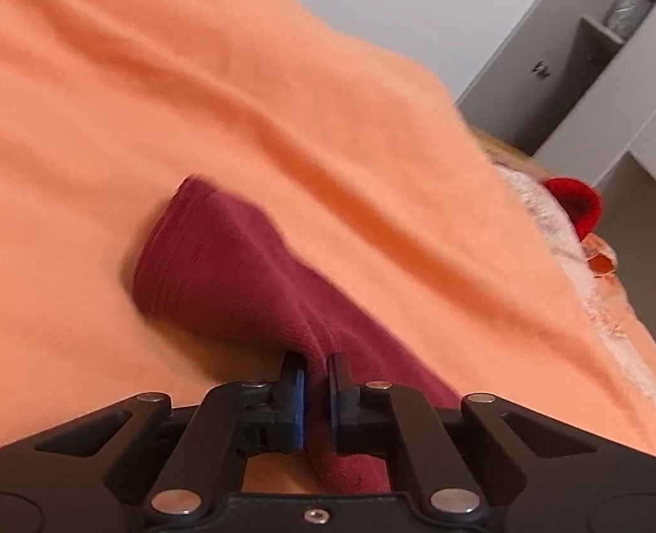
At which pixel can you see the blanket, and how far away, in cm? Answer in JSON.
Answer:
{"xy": [26, 99], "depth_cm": 17.4}

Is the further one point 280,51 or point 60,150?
point 280,51

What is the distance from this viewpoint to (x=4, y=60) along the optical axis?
0.570 ft

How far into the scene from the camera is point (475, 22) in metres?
1.49

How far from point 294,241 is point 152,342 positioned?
0.11 meters

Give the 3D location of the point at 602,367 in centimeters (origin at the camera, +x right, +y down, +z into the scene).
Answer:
(24.7, 9.2, 37.2)

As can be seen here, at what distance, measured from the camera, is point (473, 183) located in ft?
1.39

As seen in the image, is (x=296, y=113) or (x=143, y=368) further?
(x=296, y=113)

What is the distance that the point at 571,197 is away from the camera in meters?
1.02

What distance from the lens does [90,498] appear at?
0.06m

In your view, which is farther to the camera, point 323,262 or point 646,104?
point 646,104

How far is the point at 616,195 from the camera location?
1.72 m

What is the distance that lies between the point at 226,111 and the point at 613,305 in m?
0.98

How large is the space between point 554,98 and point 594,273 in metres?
1.23

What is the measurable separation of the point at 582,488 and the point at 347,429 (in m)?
0.05

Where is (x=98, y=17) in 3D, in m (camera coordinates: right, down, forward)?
(-0.125, -0.135, 0.212)

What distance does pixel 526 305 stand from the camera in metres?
0.34

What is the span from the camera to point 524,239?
1.510 feet
